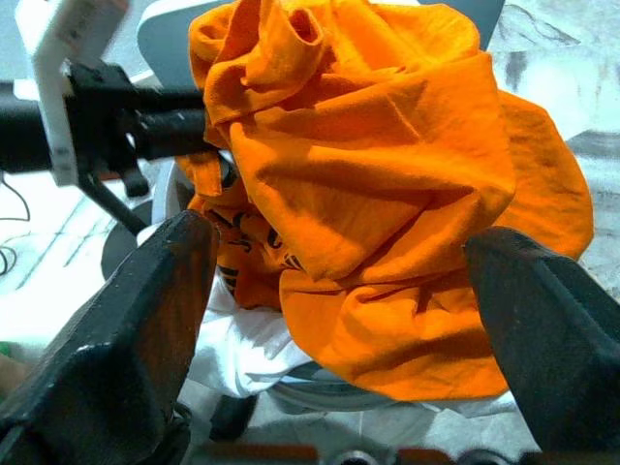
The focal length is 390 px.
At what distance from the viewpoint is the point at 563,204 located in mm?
242

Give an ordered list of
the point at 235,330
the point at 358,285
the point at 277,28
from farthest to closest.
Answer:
the point at 235,330, the point at 358,285, the point at 277,28

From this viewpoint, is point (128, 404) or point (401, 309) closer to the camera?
point (128, 404)

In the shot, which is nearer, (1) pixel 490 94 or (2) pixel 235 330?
(1) pixel 490 94

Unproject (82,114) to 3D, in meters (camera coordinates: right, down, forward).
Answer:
(-0.116, -0.061, 0.195)

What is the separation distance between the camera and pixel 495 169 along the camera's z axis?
18.5cm

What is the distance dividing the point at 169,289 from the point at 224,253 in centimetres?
23.2

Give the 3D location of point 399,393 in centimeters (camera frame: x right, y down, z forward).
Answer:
(5.0, 9.1, 22.2)

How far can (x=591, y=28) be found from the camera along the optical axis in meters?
1.130

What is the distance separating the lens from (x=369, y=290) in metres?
0.217

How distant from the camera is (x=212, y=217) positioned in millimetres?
311

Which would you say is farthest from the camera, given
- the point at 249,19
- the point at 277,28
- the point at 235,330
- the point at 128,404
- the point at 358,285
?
the point at 235,330

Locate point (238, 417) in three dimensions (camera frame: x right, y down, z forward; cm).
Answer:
(-14.7, 36.8, 78.1)

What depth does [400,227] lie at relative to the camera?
0.669ft

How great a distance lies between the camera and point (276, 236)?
0.948ft

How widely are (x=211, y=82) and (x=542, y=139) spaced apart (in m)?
0.200

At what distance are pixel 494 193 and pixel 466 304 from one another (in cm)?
6.5

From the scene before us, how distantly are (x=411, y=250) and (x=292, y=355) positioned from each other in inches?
4.35

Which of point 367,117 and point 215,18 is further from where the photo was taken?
point 215,18

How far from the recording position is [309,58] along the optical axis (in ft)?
0.537

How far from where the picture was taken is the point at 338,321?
0.768ft

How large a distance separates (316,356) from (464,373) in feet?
0.281

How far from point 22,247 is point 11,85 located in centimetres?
110.9
